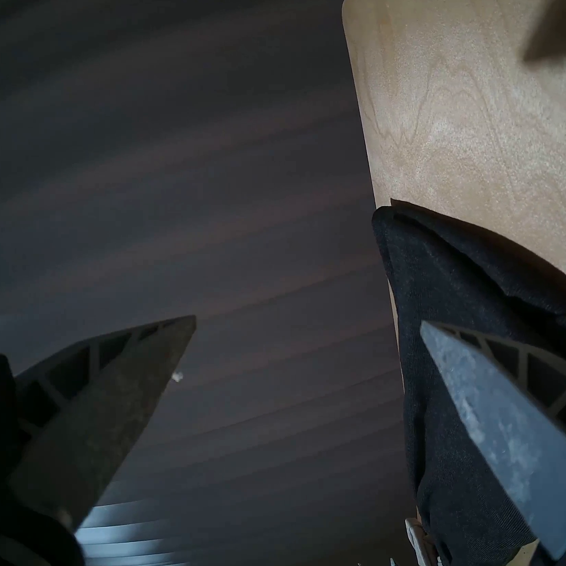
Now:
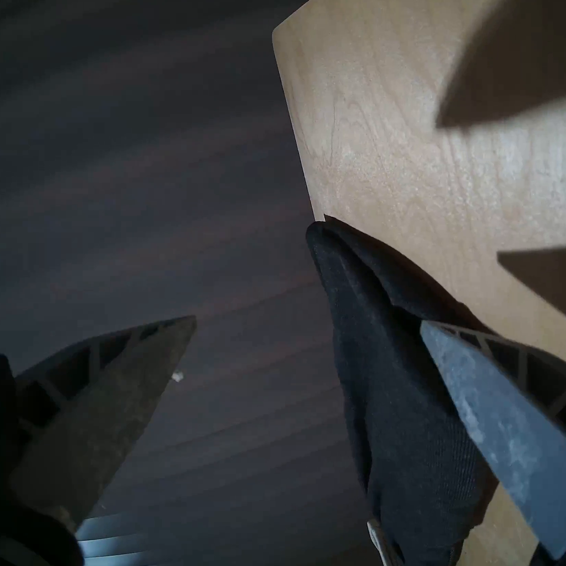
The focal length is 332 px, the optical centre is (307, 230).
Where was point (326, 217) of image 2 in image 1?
[395, 202]
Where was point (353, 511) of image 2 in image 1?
[373, 506]
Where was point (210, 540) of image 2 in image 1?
[229, 530]
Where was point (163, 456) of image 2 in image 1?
[189, 444]
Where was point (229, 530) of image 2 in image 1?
[249, 520]
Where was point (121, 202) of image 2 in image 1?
[158, 187]
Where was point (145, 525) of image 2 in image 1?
[166, 512]
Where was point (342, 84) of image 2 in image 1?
[448, 50]
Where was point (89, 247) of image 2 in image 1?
[124, 233]
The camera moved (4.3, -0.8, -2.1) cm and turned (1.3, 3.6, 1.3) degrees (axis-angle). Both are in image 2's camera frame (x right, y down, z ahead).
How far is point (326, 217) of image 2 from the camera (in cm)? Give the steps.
In image 1: (395, 202)
Lens distortion: small
Without the rotation = (395, 202) rotated by (-1.3, -3.6, -1.3) degrees = (372, 208)
Disparity in x = 372 - 326 = 46 px
Pixels from centre = 372 - 307 = 65 px
Depth = (focal length · move right - pixels from centre · move ahead) / disparity = (332 · 4.3 - 65 · (-2.1)) / 46 = (1427.6 - (-136.5)) / 46 = 1564.1 / 46 = 34.0 cm
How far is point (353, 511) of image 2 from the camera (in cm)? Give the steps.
In image 1: (373, 506)
Lens distortion: too large to triangulate
Estimated depth ≈ 165.9 cm
